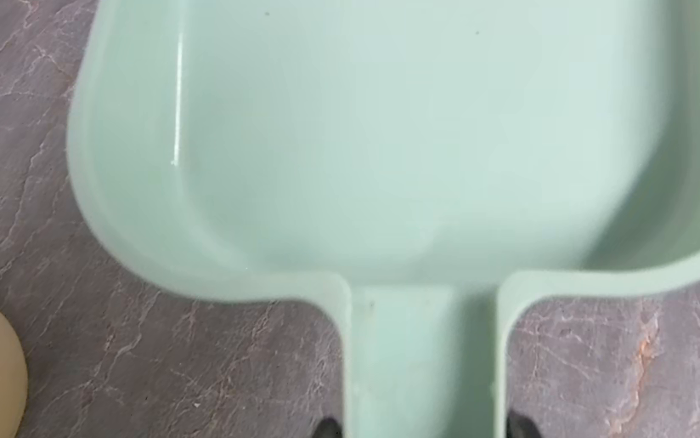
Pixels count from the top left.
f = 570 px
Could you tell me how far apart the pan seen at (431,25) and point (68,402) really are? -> 250 mm or so.
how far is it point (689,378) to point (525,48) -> Somewhere around 198 mm.
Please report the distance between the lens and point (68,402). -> About 298 mm from the camera.
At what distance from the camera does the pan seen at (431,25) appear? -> Roughly 134 mm from the viewpoint.
